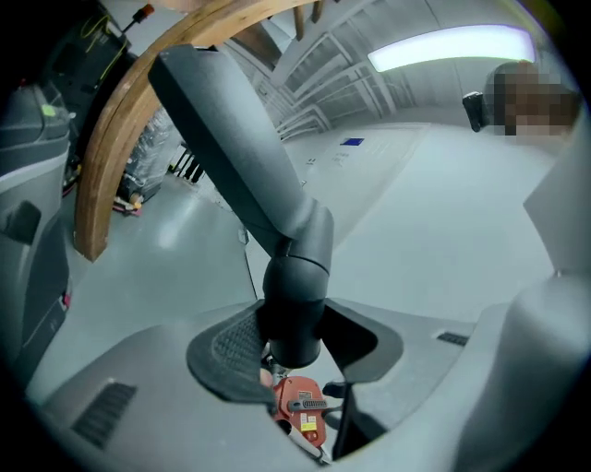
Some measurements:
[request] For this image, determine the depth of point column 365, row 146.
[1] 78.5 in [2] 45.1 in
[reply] [2] 45.1 in
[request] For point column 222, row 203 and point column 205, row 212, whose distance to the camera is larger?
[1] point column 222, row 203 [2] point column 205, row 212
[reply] [1] point column 222, row 203
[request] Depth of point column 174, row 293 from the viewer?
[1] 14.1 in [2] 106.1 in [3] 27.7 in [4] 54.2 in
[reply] [3] 27.7 in
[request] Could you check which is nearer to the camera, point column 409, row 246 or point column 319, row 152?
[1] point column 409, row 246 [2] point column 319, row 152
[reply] [1] point column 409, row 246
